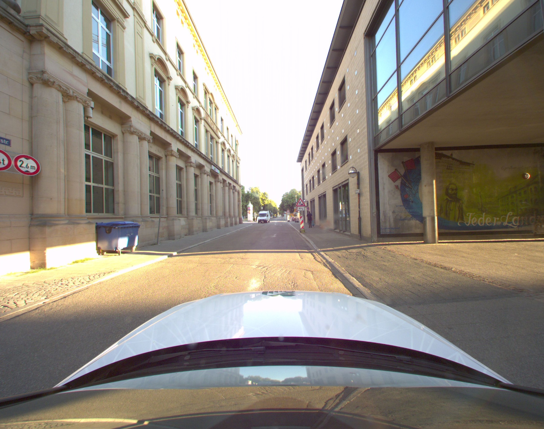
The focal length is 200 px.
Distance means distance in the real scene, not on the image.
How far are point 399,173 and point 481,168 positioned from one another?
12.0ft

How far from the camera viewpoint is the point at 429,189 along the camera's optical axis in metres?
8.48

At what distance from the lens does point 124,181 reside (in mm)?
9976

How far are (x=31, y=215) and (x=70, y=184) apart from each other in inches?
53.6

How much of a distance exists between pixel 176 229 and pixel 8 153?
875 centimetres

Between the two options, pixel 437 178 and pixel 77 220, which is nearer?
pixel 77 220

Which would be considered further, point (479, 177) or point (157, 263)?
point (479, 177)

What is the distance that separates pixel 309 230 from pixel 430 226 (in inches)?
400

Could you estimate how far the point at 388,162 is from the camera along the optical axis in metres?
9.27

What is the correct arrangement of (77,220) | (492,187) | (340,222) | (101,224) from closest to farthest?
(77,220), (101,224), (492,187), (340,222)

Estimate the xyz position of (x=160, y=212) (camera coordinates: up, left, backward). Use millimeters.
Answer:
(18, 6264, -11082)

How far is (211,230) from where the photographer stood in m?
20.8

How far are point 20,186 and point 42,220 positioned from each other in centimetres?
108

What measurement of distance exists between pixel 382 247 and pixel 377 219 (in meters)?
1.72

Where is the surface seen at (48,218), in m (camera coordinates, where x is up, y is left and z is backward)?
(-0.16, 7.04, -6.30)

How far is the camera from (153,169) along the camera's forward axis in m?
13.7

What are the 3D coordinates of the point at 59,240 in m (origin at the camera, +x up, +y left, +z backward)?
(-0.85, 6.86, -6.46)

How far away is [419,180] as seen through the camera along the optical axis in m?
9.23

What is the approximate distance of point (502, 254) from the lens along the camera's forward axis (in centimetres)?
603

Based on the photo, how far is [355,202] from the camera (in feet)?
36.5

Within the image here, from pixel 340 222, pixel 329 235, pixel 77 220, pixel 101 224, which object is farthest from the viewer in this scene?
pixel 340 222

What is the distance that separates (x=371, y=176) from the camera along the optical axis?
9278 millimetres

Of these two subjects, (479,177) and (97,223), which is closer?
(97,223)
